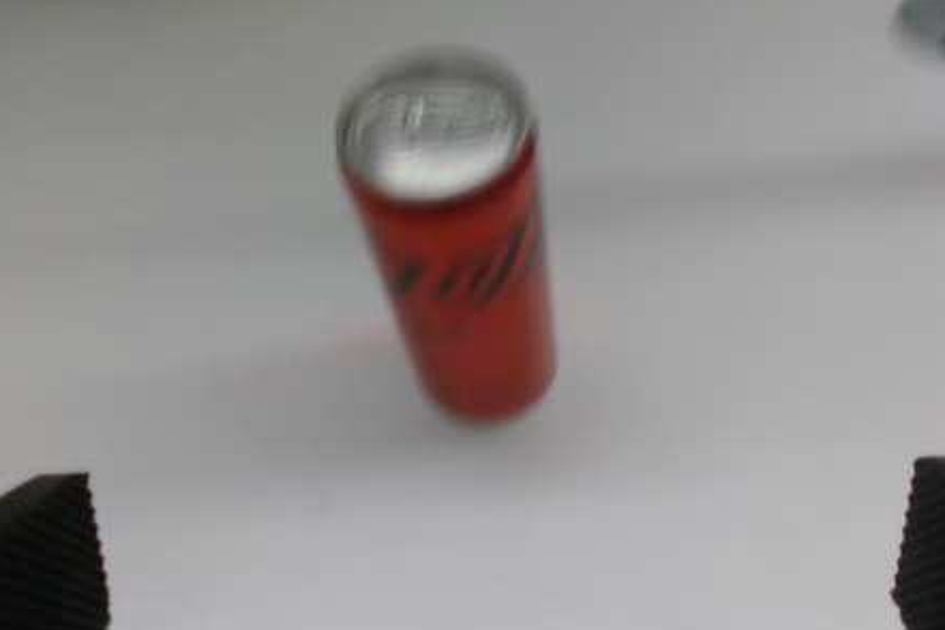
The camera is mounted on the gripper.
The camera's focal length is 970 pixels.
Do you need to move left to be aligned with the can? Answer: Yes.
Could you estimate how far the can is from the camera in m? Answer: 0.249
